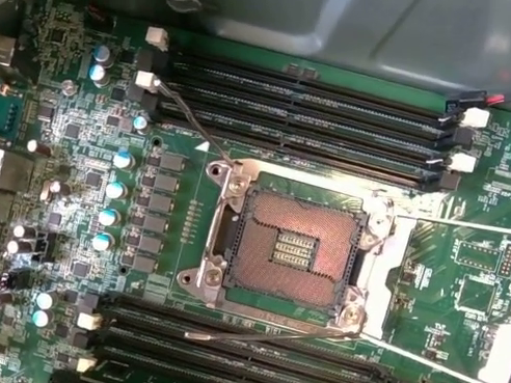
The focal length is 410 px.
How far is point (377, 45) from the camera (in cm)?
17.2
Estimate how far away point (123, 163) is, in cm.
19.8
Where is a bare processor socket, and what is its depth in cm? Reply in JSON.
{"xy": [291, 246], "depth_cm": 20.2}
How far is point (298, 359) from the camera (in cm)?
20.5
